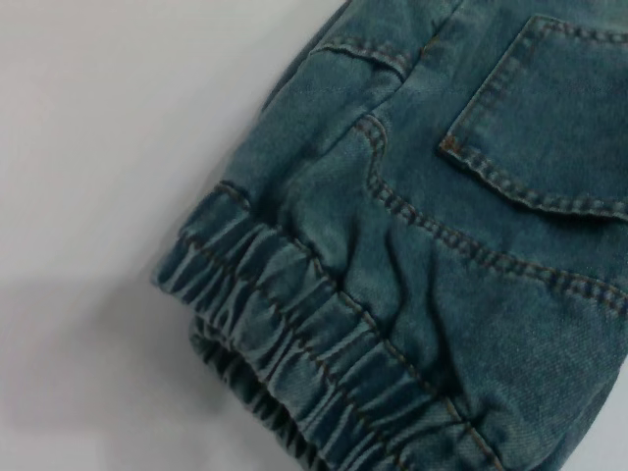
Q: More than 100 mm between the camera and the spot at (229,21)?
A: yes
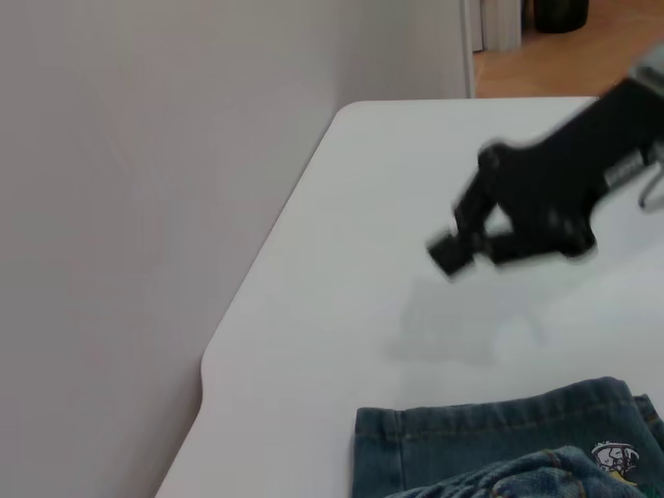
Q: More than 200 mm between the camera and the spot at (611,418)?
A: yes
